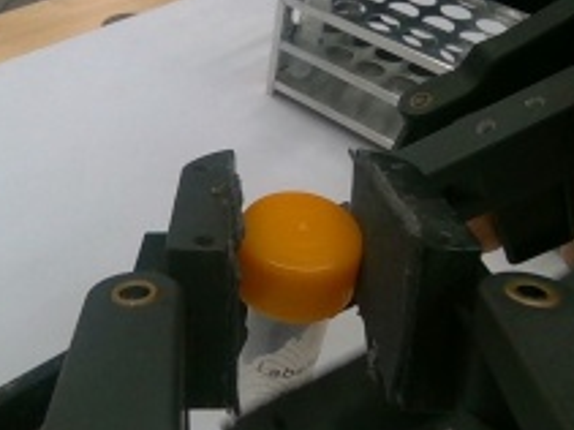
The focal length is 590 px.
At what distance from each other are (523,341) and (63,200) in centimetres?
27.8

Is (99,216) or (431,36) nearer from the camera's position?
(99,216)

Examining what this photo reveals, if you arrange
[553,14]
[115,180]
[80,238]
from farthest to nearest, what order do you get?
[115,180] → [80,238] → [553,14]

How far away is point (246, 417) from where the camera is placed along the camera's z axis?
4.09 inches

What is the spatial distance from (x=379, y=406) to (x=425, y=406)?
21 mm

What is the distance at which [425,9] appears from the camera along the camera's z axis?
1.180 ft

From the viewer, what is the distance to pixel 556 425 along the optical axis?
2.19 inches

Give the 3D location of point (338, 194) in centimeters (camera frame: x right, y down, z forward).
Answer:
(2.8, -1.2, 33.9)

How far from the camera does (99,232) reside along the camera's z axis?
11.53 inches

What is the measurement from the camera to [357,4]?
0.352m

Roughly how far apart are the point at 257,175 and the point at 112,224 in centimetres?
8.8

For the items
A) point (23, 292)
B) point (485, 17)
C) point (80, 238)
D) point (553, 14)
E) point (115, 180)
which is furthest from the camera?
point (485, 17)

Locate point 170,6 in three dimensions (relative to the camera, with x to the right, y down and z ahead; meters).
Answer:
(-0.097, -0.172, 0.474)

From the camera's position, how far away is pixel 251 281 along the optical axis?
9.9cm

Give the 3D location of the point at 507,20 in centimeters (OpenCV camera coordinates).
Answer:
(12.9, -11.5, 35.7)

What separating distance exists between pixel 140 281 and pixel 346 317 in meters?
0.212

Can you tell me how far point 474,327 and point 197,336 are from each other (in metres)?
0.036

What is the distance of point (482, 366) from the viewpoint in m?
0.076

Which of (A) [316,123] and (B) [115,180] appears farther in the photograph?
(A) [316,123]

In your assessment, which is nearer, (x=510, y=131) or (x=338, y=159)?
(x=510, y=131)

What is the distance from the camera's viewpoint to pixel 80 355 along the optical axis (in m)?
0.062

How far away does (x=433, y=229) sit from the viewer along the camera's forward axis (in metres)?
0.081
